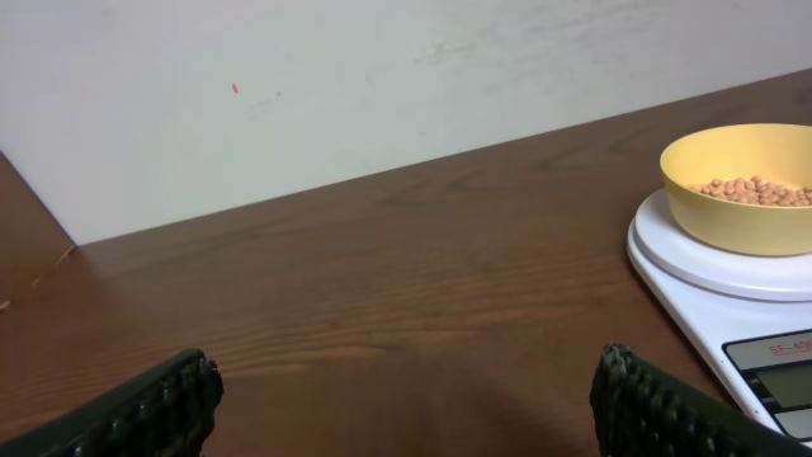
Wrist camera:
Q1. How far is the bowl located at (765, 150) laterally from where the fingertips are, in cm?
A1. Right: 26.8 cm

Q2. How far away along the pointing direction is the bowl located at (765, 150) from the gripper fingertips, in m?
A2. About 0.230 m

